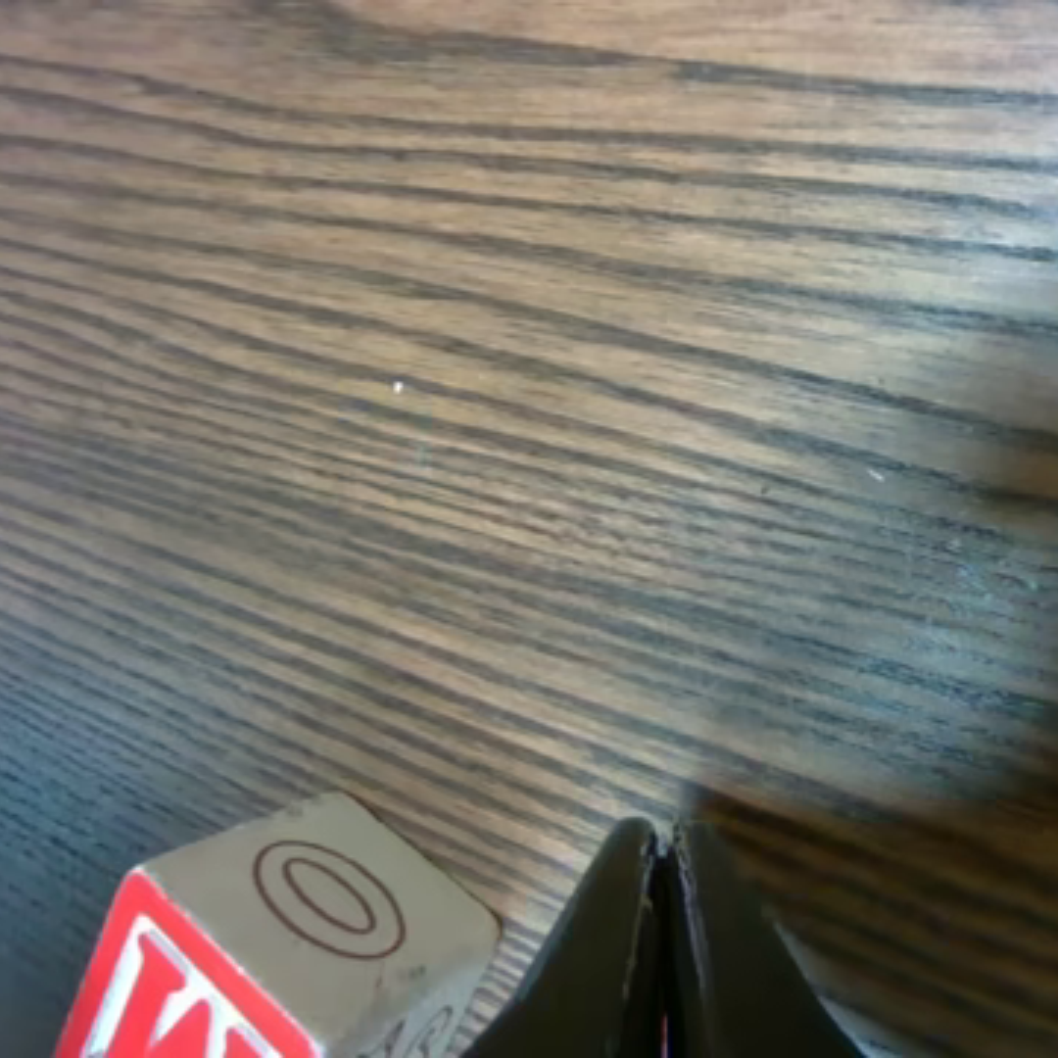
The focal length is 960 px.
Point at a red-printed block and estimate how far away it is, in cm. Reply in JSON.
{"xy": [298, 944], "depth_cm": 9.7}
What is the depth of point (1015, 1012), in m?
0.091
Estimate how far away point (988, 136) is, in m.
0.090
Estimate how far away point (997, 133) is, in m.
0.090
